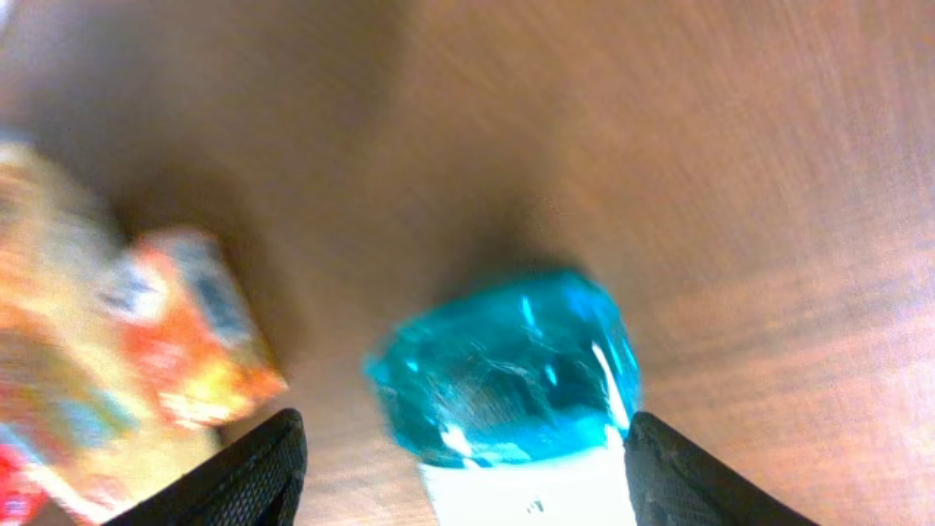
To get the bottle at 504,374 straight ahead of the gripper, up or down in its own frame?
down
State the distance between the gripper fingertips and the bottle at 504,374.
5.9 centimeters
